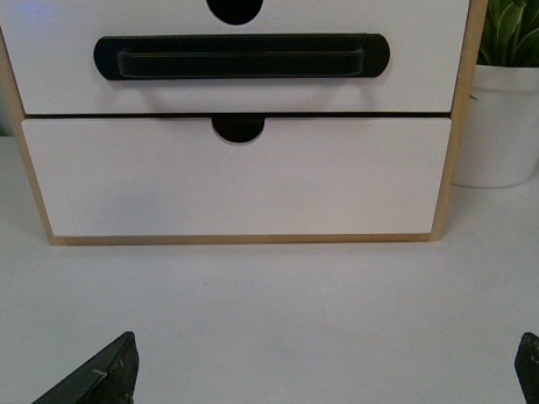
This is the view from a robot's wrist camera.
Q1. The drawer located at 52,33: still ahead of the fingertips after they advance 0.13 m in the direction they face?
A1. yes

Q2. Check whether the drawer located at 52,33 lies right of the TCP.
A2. no

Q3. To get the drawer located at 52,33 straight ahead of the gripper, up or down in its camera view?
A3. up

